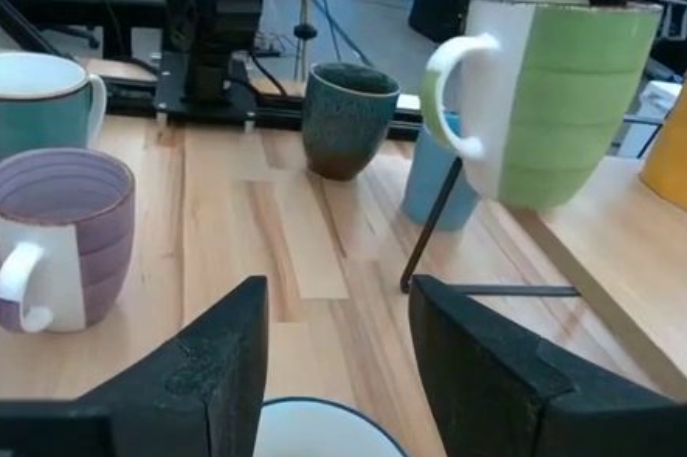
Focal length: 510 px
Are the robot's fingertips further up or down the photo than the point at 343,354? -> The robot's fingertips are further up in the photo.
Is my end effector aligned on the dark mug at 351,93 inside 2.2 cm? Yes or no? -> No.
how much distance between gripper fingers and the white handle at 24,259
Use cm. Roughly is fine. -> My estimate: 22 cm.
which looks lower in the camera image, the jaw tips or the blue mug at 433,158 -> The jaw tips are lower in the camera image.
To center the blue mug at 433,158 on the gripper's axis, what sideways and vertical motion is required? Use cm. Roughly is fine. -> In the gripper frame, pointing the fingers straight at the blue mug at 433,158 calls for a shift of 12 cm right and 7 cm down.
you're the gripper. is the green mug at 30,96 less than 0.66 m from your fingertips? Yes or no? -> Yes.
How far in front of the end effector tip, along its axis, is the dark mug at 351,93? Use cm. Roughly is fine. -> Roughly 42 cm.
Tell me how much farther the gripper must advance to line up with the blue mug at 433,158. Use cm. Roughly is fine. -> Roughly 38 cm.
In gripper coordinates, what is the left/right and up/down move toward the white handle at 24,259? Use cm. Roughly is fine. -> The in-plane displacement from the gripper axis to the white handle at 24,259 amounts to 16 cm left and 6 cm down.
